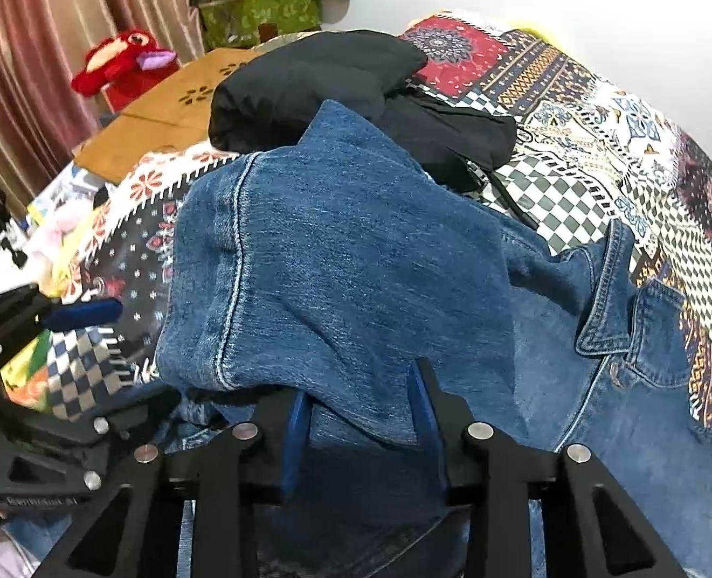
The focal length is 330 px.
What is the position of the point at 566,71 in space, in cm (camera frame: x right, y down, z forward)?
(38.0, -39.3, 41.3)

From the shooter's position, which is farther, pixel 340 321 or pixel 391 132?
pixel 391 132

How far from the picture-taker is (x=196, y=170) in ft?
0.917

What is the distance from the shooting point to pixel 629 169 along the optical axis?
0.340m

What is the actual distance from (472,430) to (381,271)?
2.79 inches

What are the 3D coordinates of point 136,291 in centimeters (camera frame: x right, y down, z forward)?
(-17.8, 0.2, 22.6)

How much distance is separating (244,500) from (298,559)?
98 millimetres

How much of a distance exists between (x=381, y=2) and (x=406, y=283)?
1.566 meters

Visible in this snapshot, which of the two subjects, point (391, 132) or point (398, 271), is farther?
point (391, 132)

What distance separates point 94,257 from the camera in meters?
0.239

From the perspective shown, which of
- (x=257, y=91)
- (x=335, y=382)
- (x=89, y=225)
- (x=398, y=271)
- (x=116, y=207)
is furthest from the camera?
(x=89, y=225)

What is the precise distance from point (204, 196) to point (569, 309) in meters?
0.244

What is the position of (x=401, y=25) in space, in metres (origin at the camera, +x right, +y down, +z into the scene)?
(0.200, -1.162, 1.112)

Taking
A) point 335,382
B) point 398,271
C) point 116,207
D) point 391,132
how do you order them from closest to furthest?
point 335,382
point 398,271
point 391,132
point 116,207

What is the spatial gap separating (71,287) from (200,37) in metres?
1.573

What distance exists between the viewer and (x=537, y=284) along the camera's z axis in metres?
0.213

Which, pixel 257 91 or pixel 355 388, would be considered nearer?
pixel 355 388

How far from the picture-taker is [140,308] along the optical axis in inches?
8.72

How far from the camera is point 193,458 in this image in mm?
68

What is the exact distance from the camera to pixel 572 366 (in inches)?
7.62

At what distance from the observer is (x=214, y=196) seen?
5.12 inches

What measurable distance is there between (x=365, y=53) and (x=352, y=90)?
147 mm

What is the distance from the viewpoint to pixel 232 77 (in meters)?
0.250
